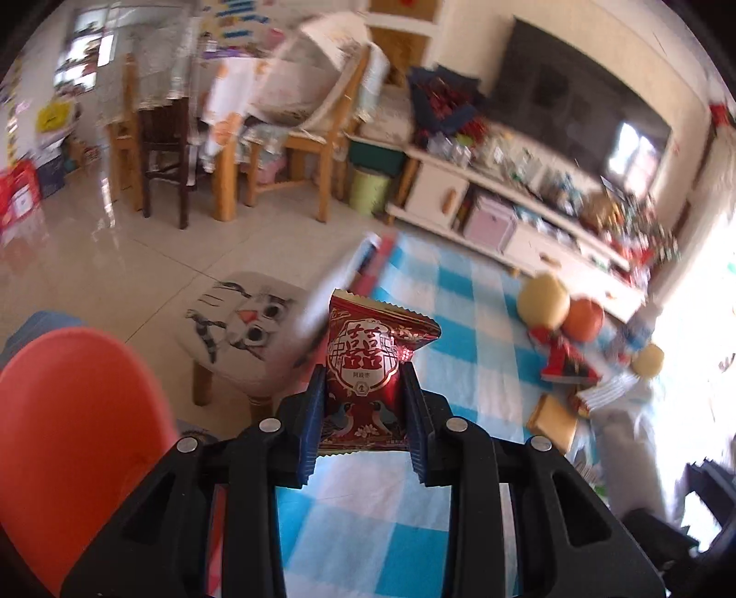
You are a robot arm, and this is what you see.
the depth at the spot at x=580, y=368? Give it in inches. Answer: 9.5 in
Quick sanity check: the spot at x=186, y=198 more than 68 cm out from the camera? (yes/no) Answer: yes
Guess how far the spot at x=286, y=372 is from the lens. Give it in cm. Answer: 28.5 cm
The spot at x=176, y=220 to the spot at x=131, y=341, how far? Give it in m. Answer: 0.757 m
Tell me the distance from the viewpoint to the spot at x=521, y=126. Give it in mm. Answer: 1144 mm
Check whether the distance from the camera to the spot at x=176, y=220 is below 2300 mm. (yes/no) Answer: yes
